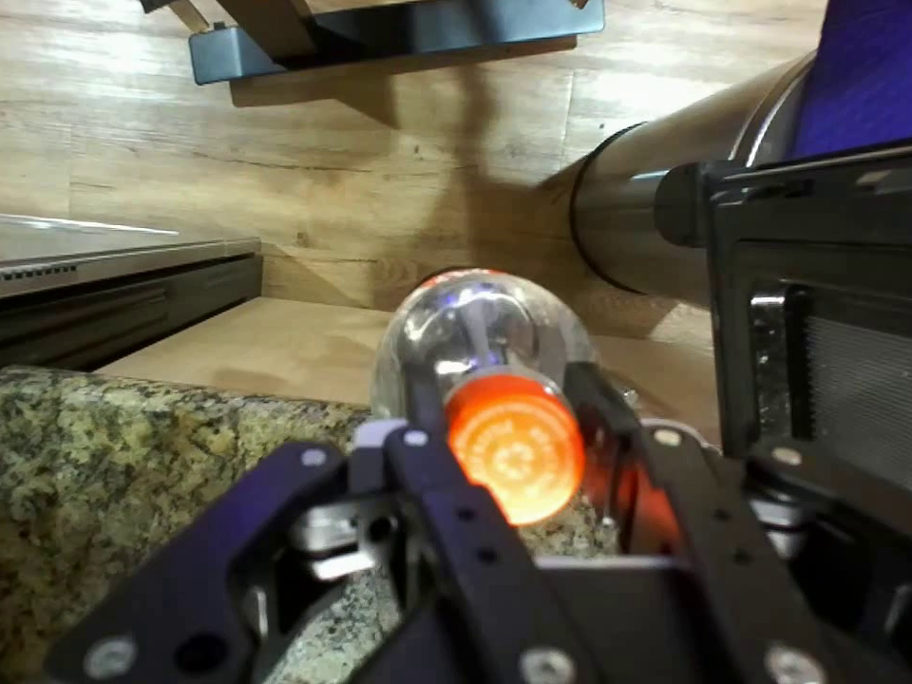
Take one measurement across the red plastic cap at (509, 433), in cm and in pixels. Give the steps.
True size ≈ 3.3 cm
Edge pixels: (465, 384), (570, 500)
Size in the image = sqrt((570 - 465)^2 + (500 - 384)^2) = 156 px
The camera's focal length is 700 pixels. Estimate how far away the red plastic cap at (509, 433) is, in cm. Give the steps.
Depth = focal length * true size / size in the image = 700 * 3.3 / 156 = 14.8 cm
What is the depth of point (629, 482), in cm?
13.1
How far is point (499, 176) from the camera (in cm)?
122.8
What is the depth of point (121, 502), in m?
0.443
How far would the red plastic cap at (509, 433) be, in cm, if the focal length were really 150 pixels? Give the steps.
Depth = focal length * true size / size in the image = 150 * 3.3 / 156 = 3.2 cm
